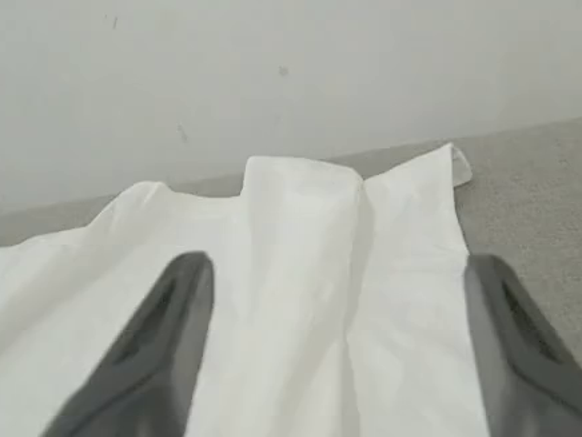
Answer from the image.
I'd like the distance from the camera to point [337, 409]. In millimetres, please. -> Approx. 284 mm
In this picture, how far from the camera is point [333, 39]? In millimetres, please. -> Approx. 643 mm
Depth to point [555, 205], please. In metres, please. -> Approx. 0.395 m
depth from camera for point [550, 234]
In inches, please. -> Approx. 14.4 in
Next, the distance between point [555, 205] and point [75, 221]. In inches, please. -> Approx. 14.4 in
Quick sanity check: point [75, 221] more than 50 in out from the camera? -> No
